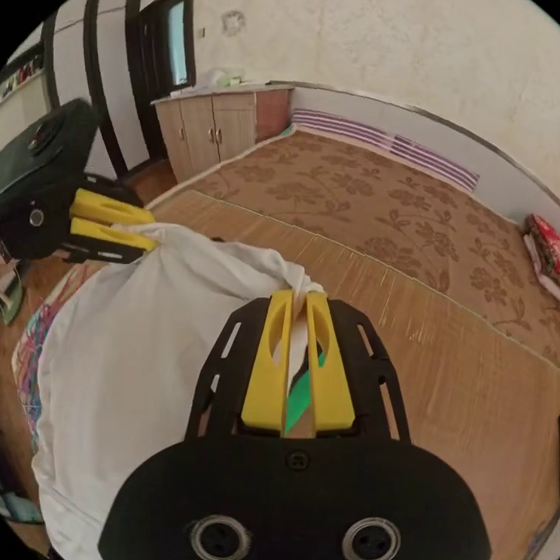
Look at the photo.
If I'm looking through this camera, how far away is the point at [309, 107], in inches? Approximately 45.8 in
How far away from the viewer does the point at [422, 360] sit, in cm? Approximately 39.2 cm
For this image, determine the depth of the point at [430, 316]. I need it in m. Approximately 0.460 m
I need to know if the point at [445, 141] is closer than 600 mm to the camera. Nope
